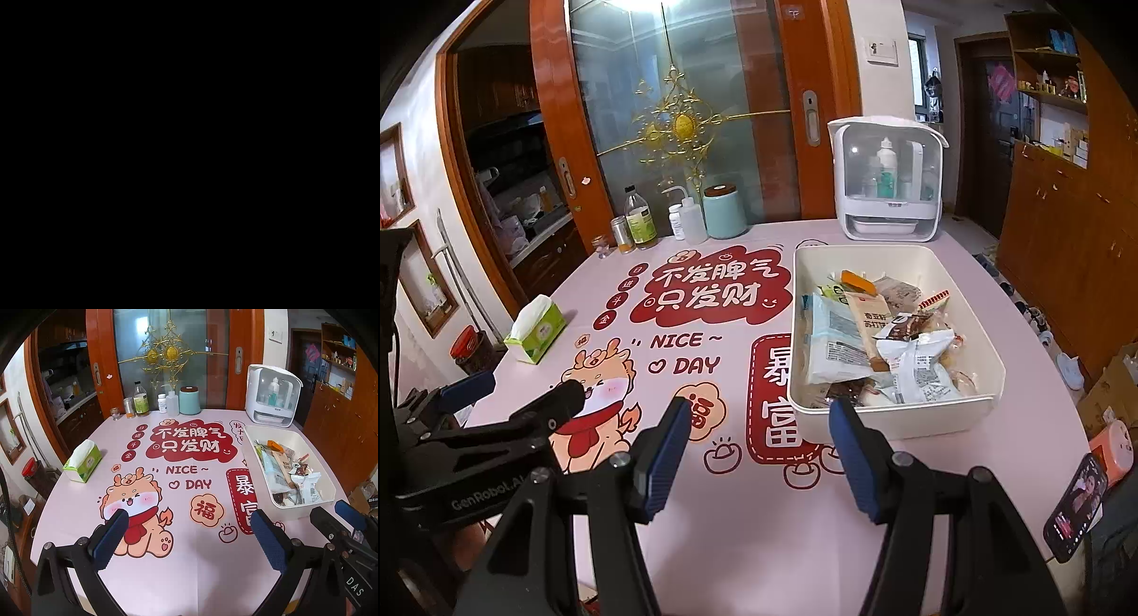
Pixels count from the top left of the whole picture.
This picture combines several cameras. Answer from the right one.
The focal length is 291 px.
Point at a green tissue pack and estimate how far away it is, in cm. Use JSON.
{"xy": [537, 327], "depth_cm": 47.5}
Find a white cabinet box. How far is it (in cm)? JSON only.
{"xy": [887, 180], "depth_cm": 56.8}
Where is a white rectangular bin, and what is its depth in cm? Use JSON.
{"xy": [891, 417], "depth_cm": 24.5}
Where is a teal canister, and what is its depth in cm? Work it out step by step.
Location: (725, 211)
Edges: (704, 216), (743, 206)
Apparent span = √((743 − 704)² + (216 − 206)²) = 40 px
True span ≈ 10.6 cm
Distance from the camera = focal length × true span / apparent span = 291 × 10.6 / 40 = 77.1 cm
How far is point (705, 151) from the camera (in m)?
0.711
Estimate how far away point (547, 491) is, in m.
0.057
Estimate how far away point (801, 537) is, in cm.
22.9
